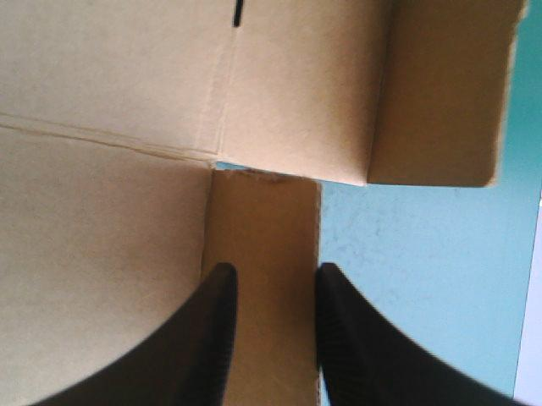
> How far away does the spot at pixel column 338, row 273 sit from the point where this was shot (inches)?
about 4.3 in
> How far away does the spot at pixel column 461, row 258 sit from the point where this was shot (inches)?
about 13.0 in
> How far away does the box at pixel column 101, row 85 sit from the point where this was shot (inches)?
about 6.4 in
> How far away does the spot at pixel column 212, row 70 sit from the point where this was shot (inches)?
about 7.5 in
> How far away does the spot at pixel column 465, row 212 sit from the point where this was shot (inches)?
about 12.9 in
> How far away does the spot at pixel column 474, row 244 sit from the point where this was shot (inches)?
about 13.3 in
